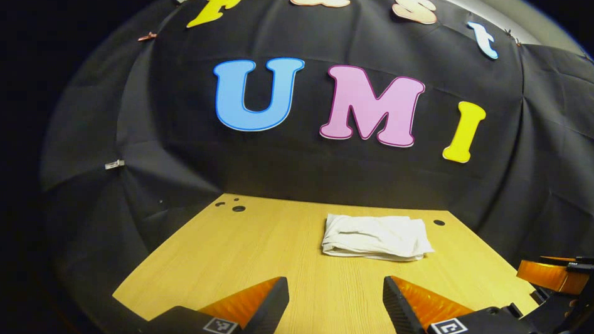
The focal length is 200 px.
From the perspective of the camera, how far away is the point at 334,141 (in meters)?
0.714

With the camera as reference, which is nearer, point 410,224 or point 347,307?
point 347,307

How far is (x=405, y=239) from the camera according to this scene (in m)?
0.531

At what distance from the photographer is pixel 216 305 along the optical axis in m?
0.088

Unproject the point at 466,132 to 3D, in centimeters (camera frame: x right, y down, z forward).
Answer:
(67.4, -19.3, 59.4)

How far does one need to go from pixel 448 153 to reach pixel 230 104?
2.881 feet

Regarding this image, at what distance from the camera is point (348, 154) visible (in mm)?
727

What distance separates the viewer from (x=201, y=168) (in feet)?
2.718

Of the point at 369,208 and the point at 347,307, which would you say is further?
the point at 369,208

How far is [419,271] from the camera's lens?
397mm

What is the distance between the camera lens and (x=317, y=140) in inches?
28.33

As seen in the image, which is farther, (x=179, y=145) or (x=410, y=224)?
(x=179, y=145)

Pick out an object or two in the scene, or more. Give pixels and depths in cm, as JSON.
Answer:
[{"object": "light wooden table", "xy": [288, 261], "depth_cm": 47.8}, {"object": "black cloth wall", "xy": [344, 173], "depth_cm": 76.3}]

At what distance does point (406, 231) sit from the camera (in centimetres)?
57.5

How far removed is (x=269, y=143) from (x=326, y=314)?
645 mm

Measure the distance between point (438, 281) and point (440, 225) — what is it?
382 millimetres

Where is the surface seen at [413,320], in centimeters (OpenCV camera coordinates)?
(5.5, 8.8, 6.0)

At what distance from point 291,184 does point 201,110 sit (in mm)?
510
